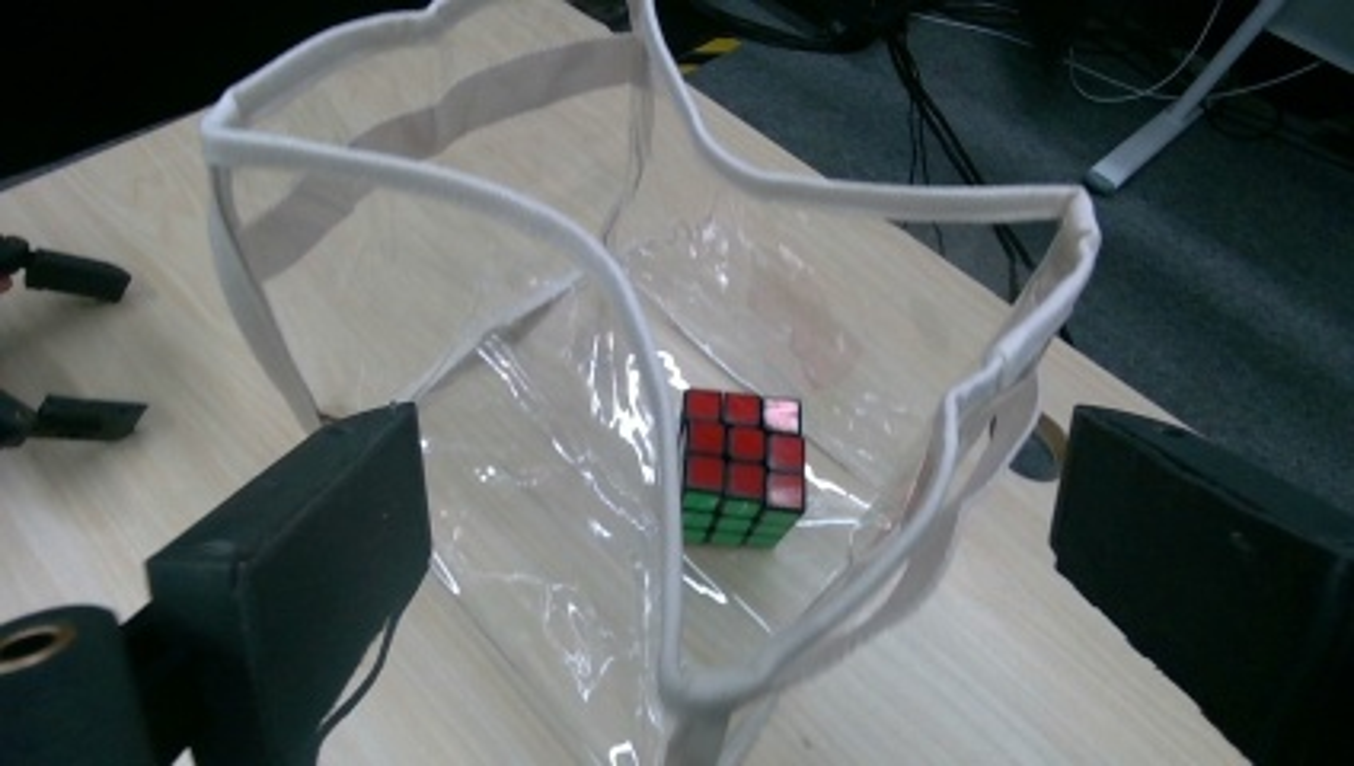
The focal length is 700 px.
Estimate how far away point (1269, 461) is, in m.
1.219
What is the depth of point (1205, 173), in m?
1.616
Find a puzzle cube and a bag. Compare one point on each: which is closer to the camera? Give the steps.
Puzzle cube: pixel (739, 426), depth ≈ 31.9 cm
Bag: pixel (506, 263), depth ≈ 43.6 cm
Comparison: 31.9 < 43.6
Answer: puzzle cube
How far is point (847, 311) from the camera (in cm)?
44.5
